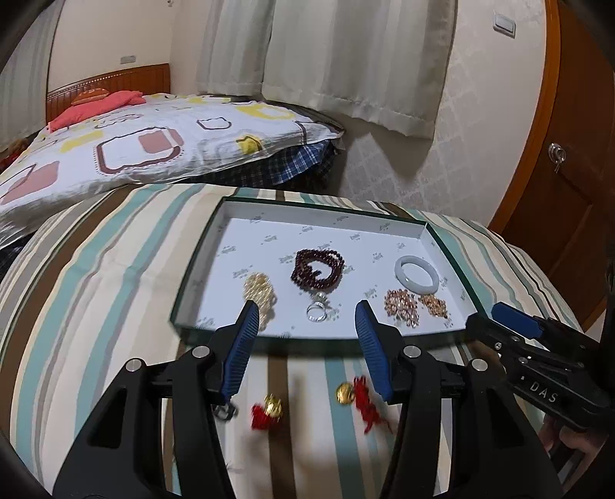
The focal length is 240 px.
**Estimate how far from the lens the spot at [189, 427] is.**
4.1 cm

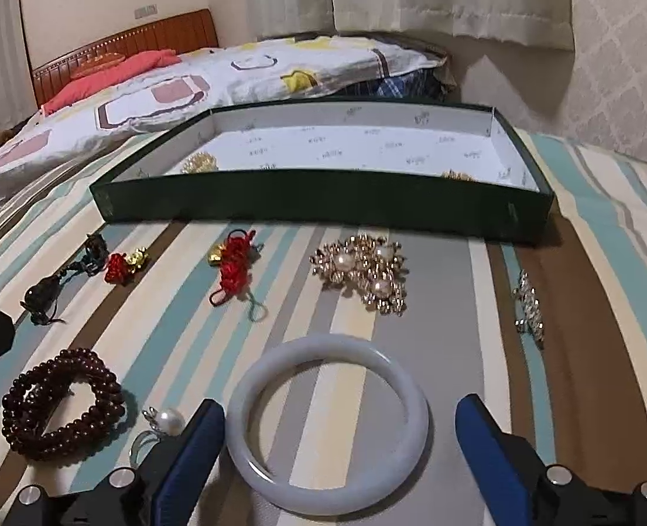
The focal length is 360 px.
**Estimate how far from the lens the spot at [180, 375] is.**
13.7 cm

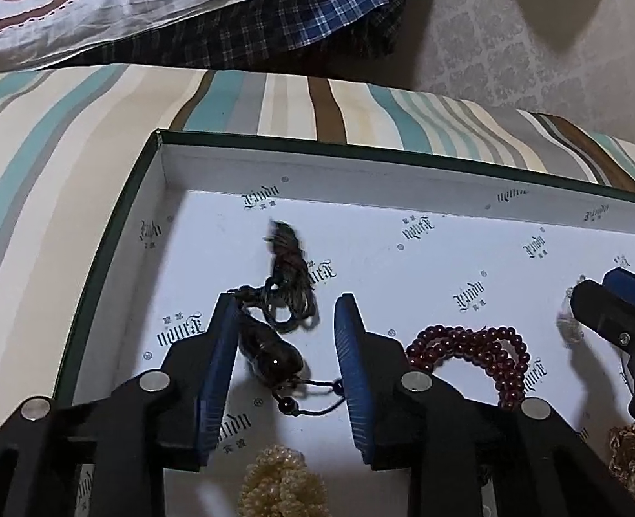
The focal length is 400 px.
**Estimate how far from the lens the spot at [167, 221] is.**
17.0 cm

